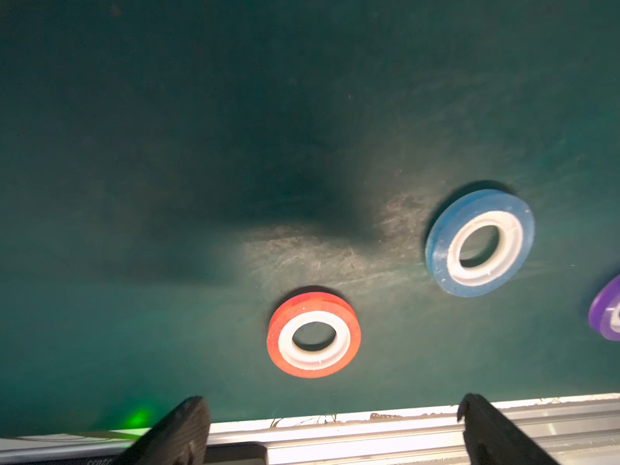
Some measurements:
the red tape roll @ <309, 307> width across = 5.2 centimeters
camera-to-red tape roll @ <309, 307> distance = 13.8 centimeters
